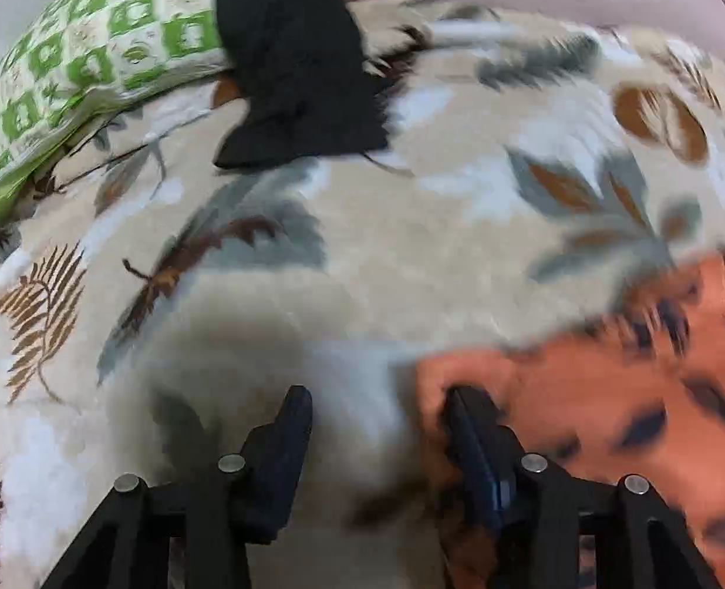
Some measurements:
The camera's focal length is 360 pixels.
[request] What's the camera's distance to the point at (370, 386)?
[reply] Estimated at 140 mm.
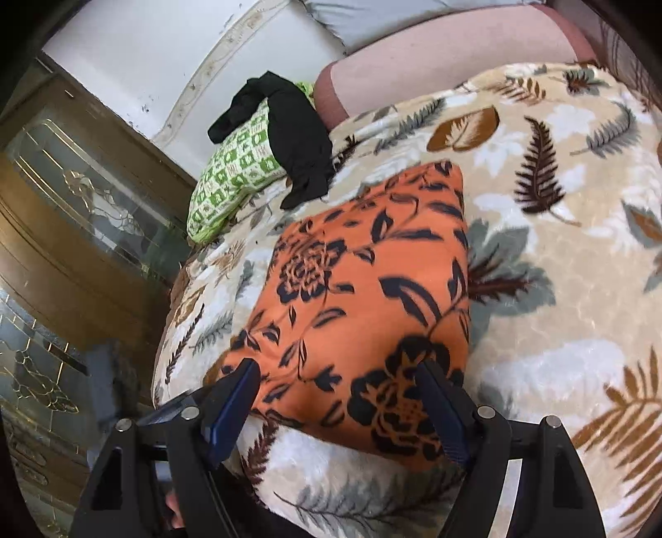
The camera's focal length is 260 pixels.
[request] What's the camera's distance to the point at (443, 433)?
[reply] Estimated at 76 mm.
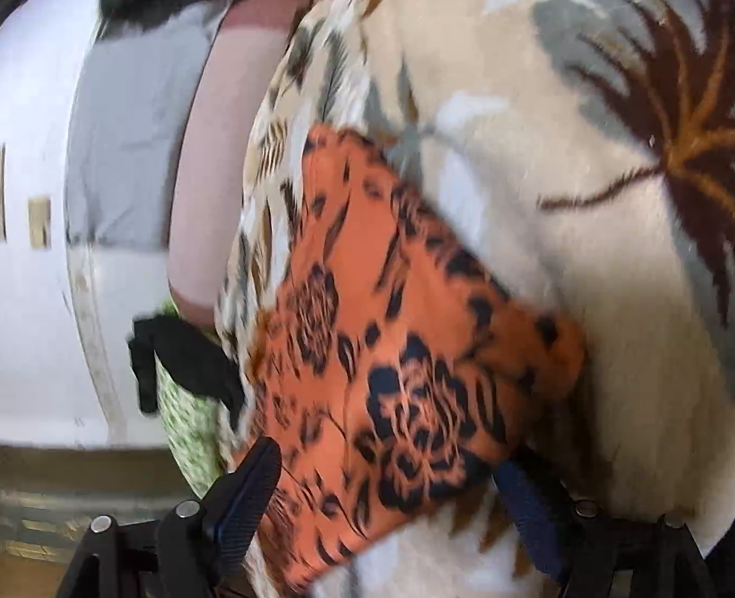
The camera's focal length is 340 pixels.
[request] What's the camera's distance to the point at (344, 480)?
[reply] Estimated at 156 mm.
